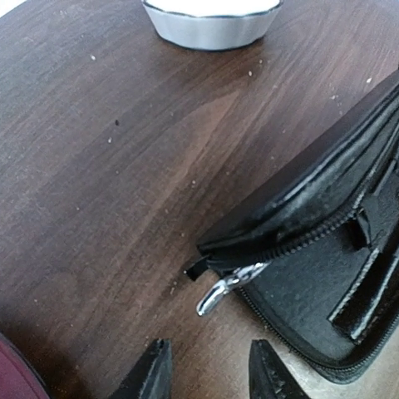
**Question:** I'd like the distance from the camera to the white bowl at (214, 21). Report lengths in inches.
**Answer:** ~7.5 inches

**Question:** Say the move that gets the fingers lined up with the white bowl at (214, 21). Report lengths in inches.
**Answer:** Right: 0.1 inches and up: 5.7 inches

